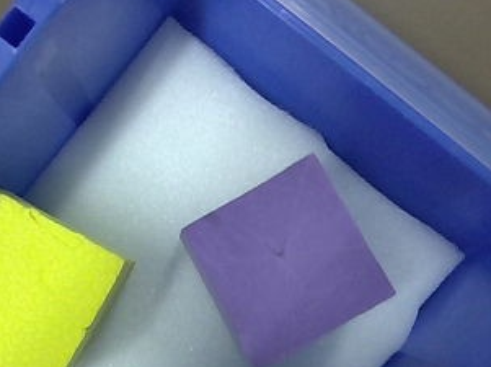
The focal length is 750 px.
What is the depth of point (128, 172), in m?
0.338
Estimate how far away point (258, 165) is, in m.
0.338
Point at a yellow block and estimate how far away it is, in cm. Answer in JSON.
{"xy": [13, 299], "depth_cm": 27.5}
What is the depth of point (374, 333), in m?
0.335
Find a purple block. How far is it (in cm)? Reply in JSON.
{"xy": [286, 263], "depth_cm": 28.0}
